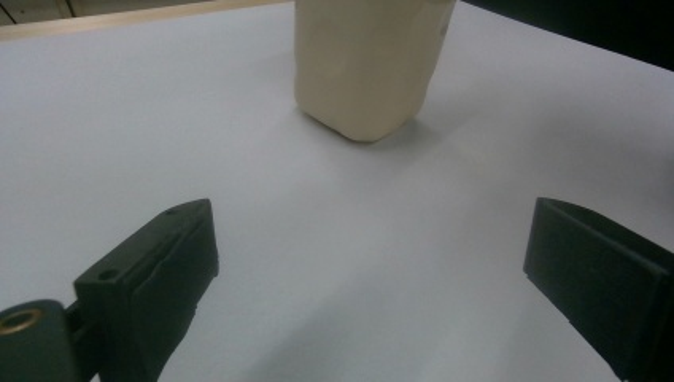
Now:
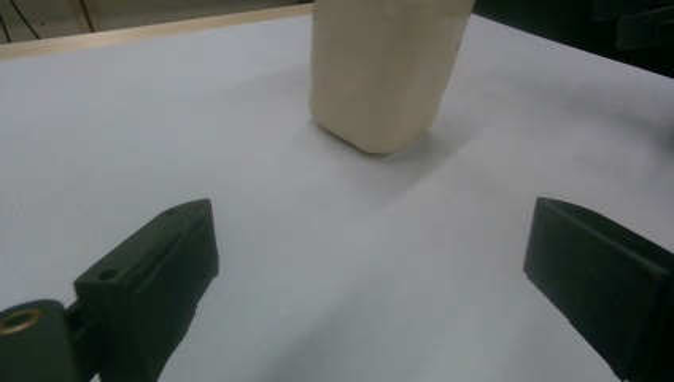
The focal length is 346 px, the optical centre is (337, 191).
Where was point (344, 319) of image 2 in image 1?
[328, 308]
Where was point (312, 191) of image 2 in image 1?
[297, 180]
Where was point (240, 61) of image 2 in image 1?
[225, 48]
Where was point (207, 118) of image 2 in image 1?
[190, 107]
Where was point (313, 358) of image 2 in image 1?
[298, 348]
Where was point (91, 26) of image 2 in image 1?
[72, 11]
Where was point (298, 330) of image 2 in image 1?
[282, 319]
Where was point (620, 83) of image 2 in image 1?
[608, 70]
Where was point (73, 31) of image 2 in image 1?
[54, 16]
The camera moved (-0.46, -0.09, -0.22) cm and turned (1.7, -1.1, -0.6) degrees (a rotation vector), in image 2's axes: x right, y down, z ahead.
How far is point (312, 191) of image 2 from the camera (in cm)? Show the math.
In image 1: (297, 180)
Lens distortion: small
Without the rotation = (297, 180) rotated by (-1.7, 1.1, 0.6) degrees = (304, 190)
Parallax in x = 304 − 312 = -8 px, too small to triangulate
Estimated depth ≈ 21.8 cm
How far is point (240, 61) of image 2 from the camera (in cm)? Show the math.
In image 1: (225, 48)
Lens distortion: small
Without the rotation = (225, 48) rotated by (-1.7, 1.1, 0.6) degrees = (235, 60)
Parallax in x = 235 − 240 = -5 px, too small to triangulate
Estimated depth ≈ 34.1 cm
